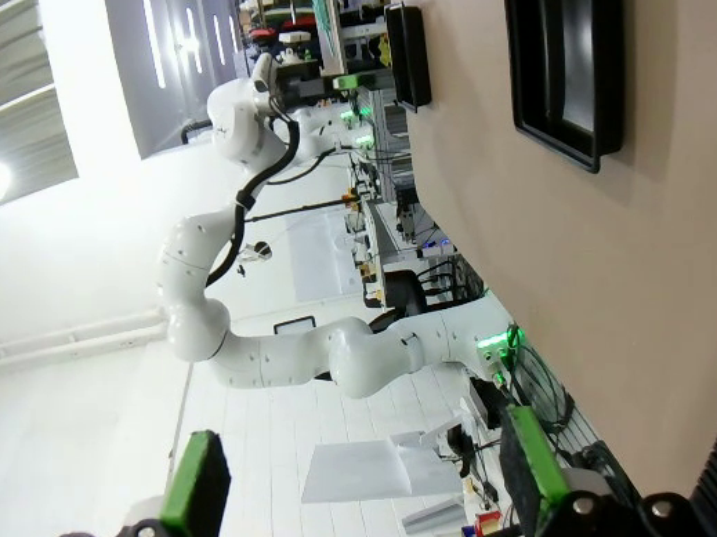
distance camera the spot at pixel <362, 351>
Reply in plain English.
The spot at pixel <362, 351> is at a depth of 3.2 feet.

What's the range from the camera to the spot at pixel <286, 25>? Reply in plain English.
The distance from the camera to the spot at pixel <286, 25> is 12.4 feet.

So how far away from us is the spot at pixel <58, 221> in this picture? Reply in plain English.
The spot at pixel <58, 221> is at a depth of 13.8 feet.

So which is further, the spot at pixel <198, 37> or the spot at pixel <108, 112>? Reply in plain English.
Between the spot at pixel <198, 37> and the spot at pixel <108, 112>, the more distant from the lens is the spot at pixel <198, 37>.

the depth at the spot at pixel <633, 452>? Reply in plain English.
Measured from the camera, the spot at pixel <633, 452> is 1.1 feet away.

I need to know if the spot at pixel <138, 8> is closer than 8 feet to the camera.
No

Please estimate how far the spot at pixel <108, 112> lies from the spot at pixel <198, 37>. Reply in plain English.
The Euclidean distance from the spot at pixel <108, 112> to the spot at pixel <198, 37> measures 10.5 feet.

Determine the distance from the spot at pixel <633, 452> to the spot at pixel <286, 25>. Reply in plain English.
The Euclidean distance from the spot at pixel <633, 452> to the spot at pixel <286, 25> measures 13.6 feet.

